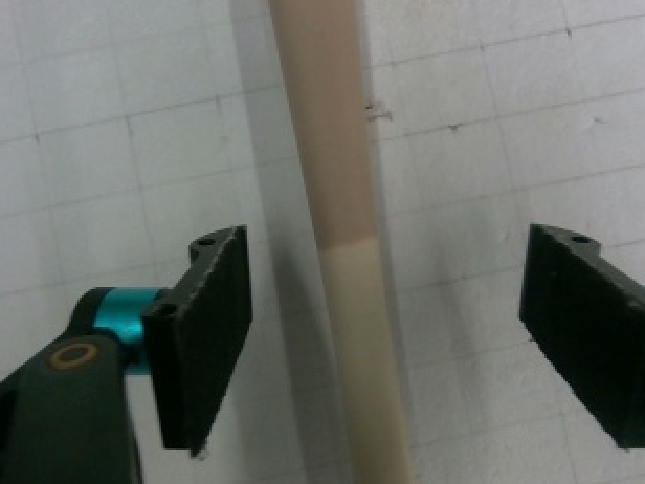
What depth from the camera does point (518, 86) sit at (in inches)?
4.63

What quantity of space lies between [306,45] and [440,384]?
0.293ft

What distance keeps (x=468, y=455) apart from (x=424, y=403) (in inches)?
0.69

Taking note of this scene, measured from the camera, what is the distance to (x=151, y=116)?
0.120 metres

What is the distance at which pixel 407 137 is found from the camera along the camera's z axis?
118 millimetres

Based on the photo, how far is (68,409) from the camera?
2.09 inches

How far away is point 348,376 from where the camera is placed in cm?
10.1

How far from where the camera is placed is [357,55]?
0.107 m

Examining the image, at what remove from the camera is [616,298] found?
0.065m

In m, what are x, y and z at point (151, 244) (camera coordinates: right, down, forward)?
(-0.044, 0.000, 0.119)

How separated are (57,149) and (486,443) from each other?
0.442 ft

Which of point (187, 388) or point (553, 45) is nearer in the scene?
point (187, 388)

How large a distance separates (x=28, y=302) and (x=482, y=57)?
0.135 meters

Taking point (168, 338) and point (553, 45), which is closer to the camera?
point (168, 338)

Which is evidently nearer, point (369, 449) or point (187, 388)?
point (187, 388)

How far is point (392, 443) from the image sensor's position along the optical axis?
96 mm

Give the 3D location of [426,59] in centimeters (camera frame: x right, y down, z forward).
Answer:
(2.7, -4.8, 11.8)
